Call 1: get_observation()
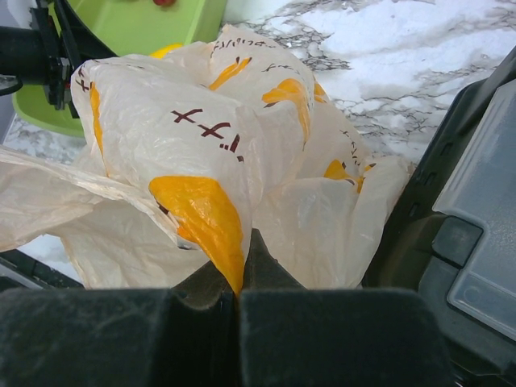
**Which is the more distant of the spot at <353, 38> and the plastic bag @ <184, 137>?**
I think the spot at <353, 38>.

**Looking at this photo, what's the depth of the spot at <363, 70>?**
Roughly 38.1 centimetres.

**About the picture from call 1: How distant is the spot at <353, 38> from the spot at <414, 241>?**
That's roughly 32.6 centimetres.

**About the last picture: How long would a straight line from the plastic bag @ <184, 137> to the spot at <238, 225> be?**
Estimated: 3.4 centimetres.

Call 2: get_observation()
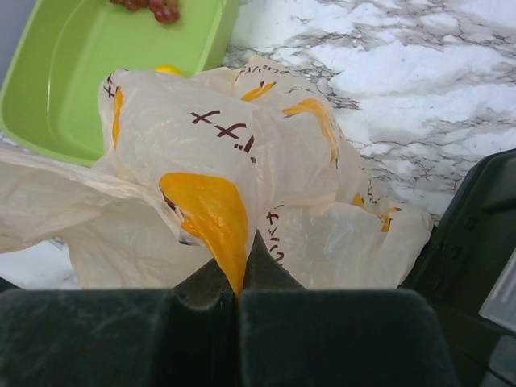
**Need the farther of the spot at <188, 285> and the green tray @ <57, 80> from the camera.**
The green tray @ <57, 80> is the farther one.

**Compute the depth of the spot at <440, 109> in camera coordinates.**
It's 36.6 centimetres away.

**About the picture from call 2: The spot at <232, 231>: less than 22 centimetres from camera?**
Yes.

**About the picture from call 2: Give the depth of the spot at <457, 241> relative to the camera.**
Depth: 22.4 centimetres.

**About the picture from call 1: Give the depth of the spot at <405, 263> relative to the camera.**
Its depth is about 15.4 centimetres.

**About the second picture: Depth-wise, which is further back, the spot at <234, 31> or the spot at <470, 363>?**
the spot at <234, 31>

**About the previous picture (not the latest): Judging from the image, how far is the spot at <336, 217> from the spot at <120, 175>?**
Just about 14.8 centimetres.

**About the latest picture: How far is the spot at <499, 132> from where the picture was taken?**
That's 34.7 centimetres.

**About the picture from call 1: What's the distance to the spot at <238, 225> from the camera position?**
It's roughly 9.5 centimetres from the lens.

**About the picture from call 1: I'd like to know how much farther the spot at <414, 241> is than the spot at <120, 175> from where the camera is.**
The spot at <414, 241> is 3.4 centimetres farther back.

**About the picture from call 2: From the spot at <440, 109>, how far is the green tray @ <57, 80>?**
53.3 centimetres or so.

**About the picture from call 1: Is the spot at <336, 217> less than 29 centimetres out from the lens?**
Yes.

